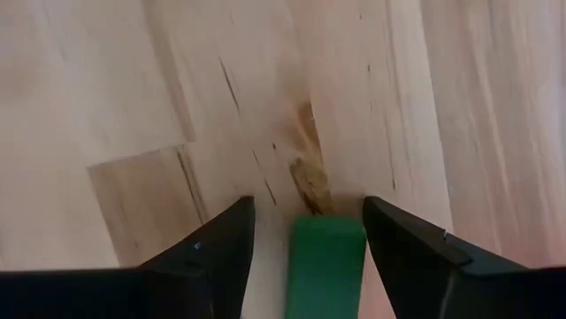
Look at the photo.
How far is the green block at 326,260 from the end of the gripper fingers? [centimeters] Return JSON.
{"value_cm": 2.0}

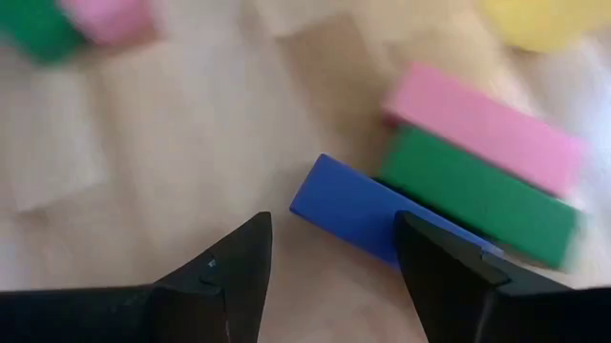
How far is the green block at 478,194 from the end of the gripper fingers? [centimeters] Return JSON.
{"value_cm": 4.5}

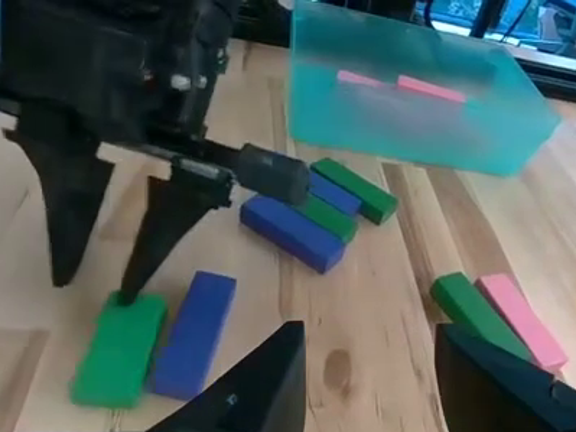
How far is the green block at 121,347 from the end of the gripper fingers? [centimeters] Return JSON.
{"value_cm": 17.3}

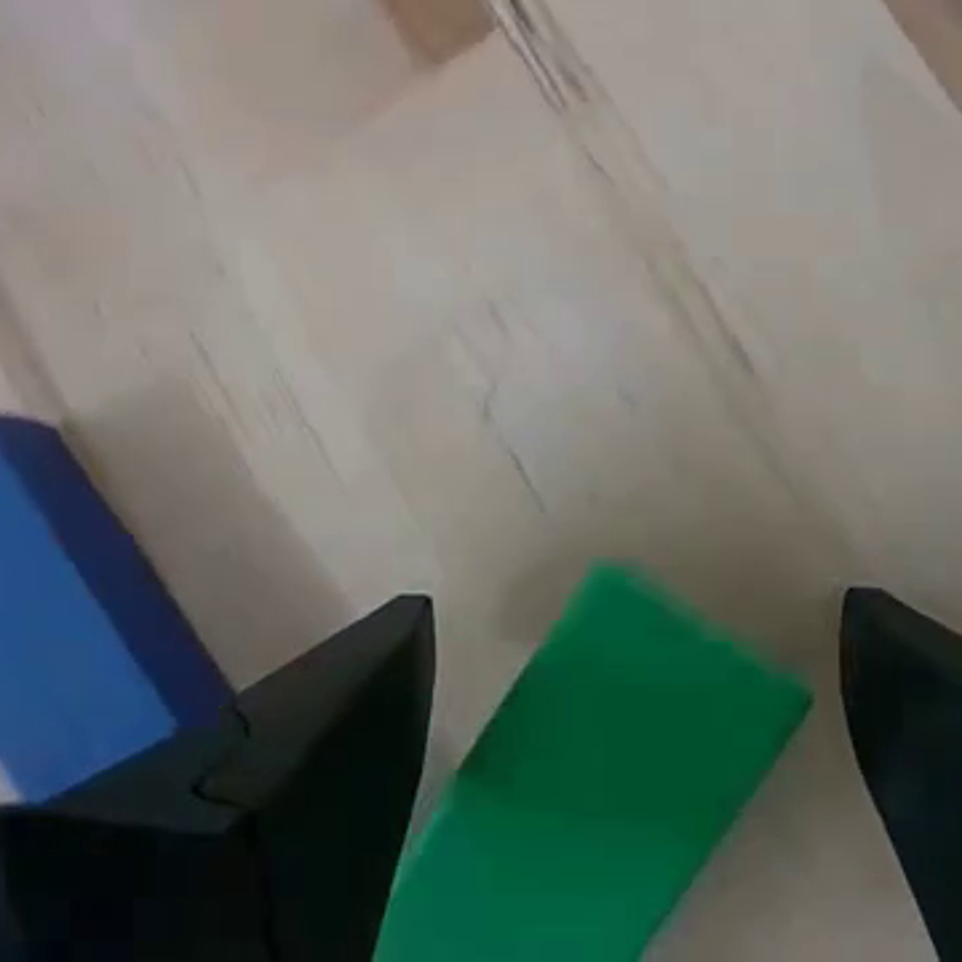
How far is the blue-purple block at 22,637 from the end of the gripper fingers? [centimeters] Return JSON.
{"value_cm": 7.7}

